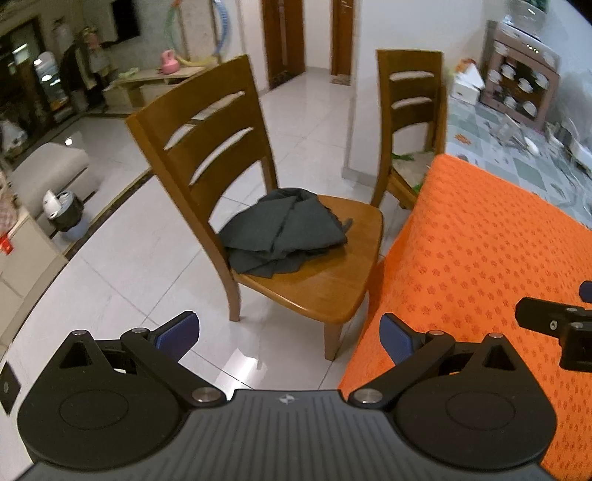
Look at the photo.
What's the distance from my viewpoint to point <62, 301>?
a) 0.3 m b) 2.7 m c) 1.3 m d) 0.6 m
c
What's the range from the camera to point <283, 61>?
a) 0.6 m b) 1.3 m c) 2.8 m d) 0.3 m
c
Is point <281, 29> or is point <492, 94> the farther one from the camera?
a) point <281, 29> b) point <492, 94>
a
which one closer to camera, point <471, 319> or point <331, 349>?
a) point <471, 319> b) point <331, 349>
a
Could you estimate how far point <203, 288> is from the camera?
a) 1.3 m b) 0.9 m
a
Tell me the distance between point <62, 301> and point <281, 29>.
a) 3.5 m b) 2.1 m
a
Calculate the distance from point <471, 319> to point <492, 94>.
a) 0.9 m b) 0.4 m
a
